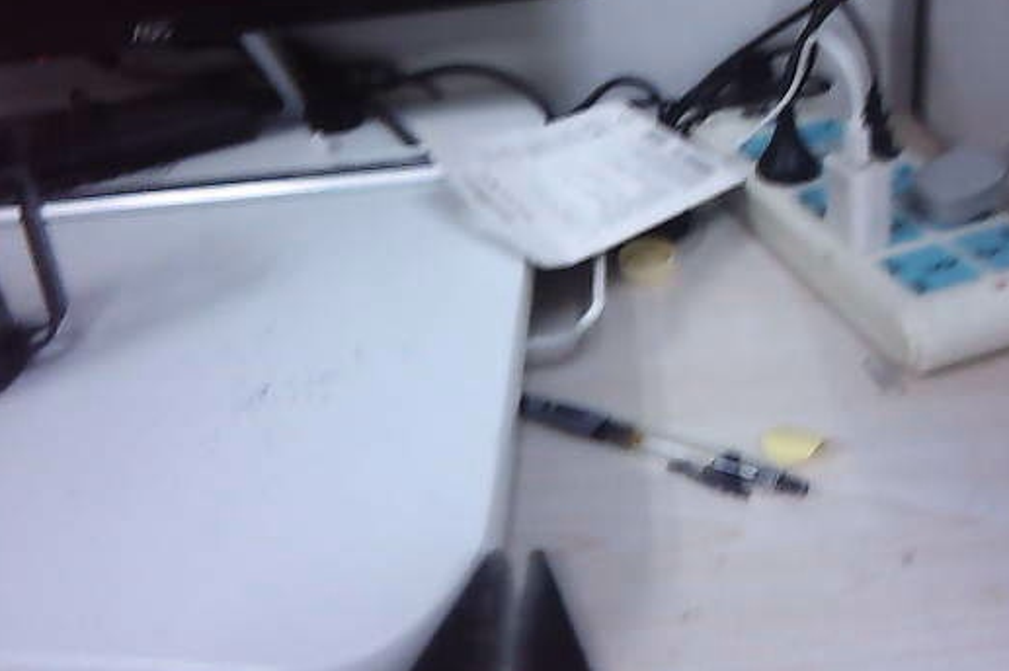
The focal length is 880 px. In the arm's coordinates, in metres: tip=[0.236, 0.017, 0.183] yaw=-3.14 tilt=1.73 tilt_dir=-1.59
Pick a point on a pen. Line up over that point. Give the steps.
Pen: at (668, 451)
Where the gripper would land: below the image
Offset right in the image ≈ 0.010 m
Offset up in the image ≈ 0.234 m
Image right, in the arm's axes = (cos(yaw), sin(yaw)) = (cos(-3.14), sin(-3.14)) = (-1.000, -0.002)
Image up, in the arm's axes = (-sin(yaw), cos(yaw)) = (0.002, -1.000)
Move = offset right · image right + offset up · image up = 0.010 · (-1.000, -0.002) + 0.234 · (0.002, -1.000) = (-0.010, -0.234) m
Goal = tip + move = (0.236, 0.017) + (-0.010, -0.234) = (0.226, -0.217) m
Distance to move = √((-0.010)² + (-0.234)²) = 0.234 m
Already lined up (within 0.02 m)? 0.234 ≥ 0.02, so no
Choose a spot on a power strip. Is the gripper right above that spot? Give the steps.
Power strip: at (931, 252)
Where the gripper would land: below the image
Offset right in the image ≈ 0.146 m
Offset up in the image ≈ 0.316 m
Image right, in the arm's axes = (cos(yaw), sin(yaw)) = (cos(-3.14), sin(-3.14)) = (-1.000, -0.002)
Image up, in the arm's axes = (-sin(yaw), cos(yaw)) = (0.002, -1.000)
Move = offset right · image right + offset up · image up = 0.146 · (-1.000, -0.002) + 0.316 · (0.002, -1.000) = (-0.145, -0.316) m
Goal = tip + move = (0.236, 0.017) + (-0.145, -0.316) = (0.091, -0.299) m
Distance to move = √((-0.145)² + (-0.316)²) = 0.348 m
Lined up (within 0.02 m)? 0.348 ≥ 0.02, so no
